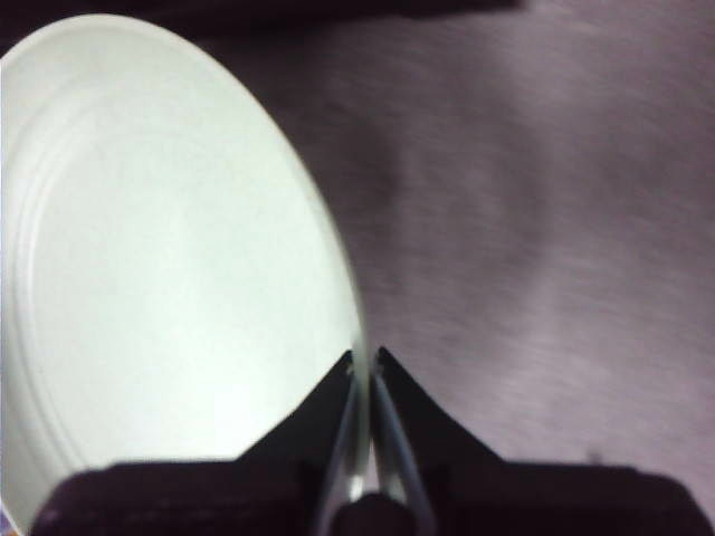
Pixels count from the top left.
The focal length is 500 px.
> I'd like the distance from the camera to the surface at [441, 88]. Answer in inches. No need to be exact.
8 inches, roughly.
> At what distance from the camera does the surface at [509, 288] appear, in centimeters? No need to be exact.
Roughly 20 centimeters.
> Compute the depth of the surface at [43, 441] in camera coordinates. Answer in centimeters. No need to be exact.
Roughly 21 centimeters.
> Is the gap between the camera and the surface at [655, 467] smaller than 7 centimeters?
No.
